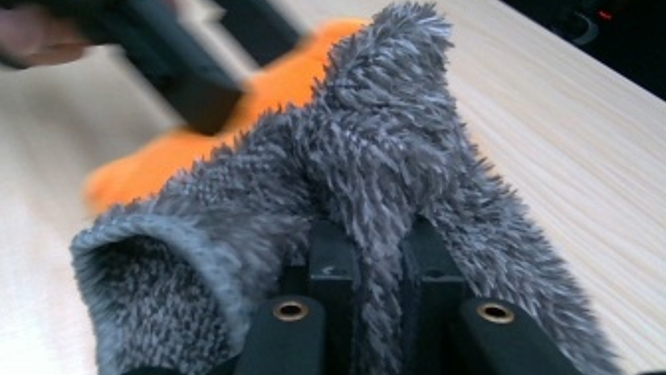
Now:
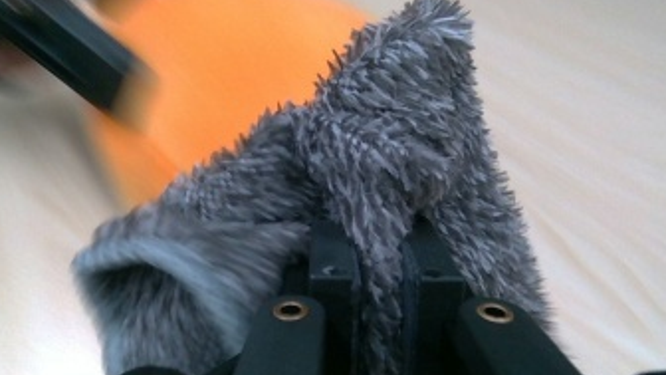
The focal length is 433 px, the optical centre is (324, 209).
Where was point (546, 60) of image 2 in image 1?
[538, 144]
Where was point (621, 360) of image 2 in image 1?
out of view
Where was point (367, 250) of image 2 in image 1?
moved
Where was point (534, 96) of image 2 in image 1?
[527, 179]
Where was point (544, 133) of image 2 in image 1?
[534, 218]
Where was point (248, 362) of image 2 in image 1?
on the gripper
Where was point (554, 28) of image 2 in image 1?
[545, 113]
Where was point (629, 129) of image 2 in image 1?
[605, 225]
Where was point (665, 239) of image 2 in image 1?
[630, 336]
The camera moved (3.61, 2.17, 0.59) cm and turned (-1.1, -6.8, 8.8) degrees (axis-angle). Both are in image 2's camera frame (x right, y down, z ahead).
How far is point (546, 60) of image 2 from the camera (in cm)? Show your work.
In image 1: (538, 144)
Lens distortion: small
Without the rotation = (538, 144) rotated by (1.1, 6.8, -8.8) degrees = (593, 92)
Shift in x = 593 - 546 = 47 px
Pixels from centre = 593 - 324 = 269 px
Depth = (focal length * move right - pixels from centre * move ahead) / shift = (433 * 3.61 - 269 * 0.59) / 47 = (1563.13 - 158.71) / 47 = 1404.42 / 47 = 29.9 cm
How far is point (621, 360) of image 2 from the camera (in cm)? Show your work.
In image 1: out of view, so can't triangulate
Depth by eye ≈ 16.3 cm
